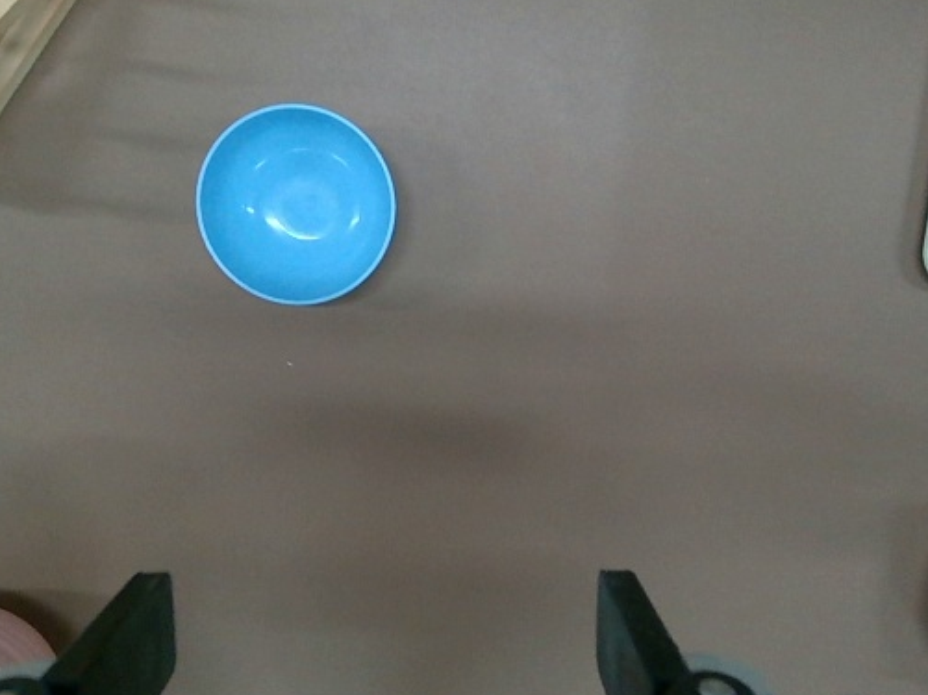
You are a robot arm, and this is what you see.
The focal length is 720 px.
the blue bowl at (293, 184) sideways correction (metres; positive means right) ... -0.091
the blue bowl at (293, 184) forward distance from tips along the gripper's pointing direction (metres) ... 0.365
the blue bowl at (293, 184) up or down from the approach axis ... up
